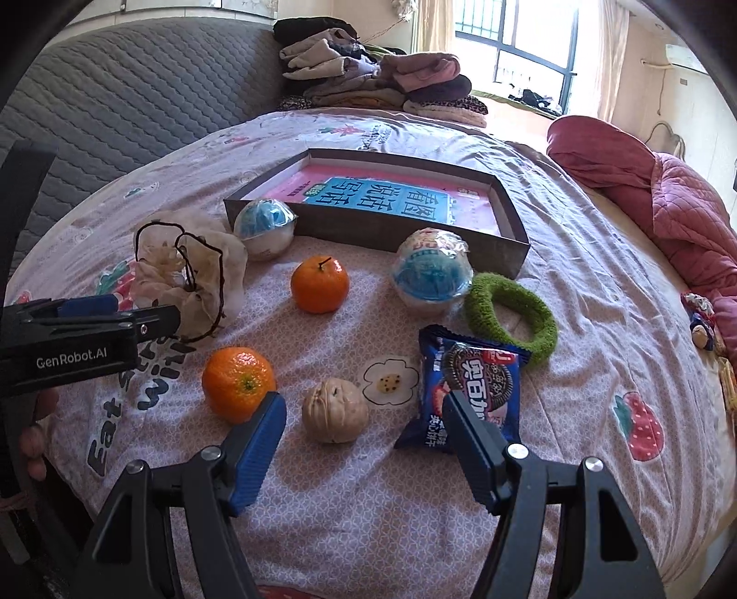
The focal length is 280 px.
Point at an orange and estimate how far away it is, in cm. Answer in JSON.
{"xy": [237, 383], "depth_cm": 12.4}
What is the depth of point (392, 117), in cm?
74.4
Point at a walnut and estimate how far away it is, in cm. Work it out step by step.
Position in the image: (335, 410)
Edge pixels: (302, 410), (370, 410)
Apparent size = 370 - 302 = 68 px
Physical size ≈ 3.2 cm
Depth = focal length · physical size / apparent size = 280 · 3.2 / 68 = 13.2 cm
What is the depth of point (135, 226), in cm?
27.6
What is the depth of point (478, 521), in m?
0.102
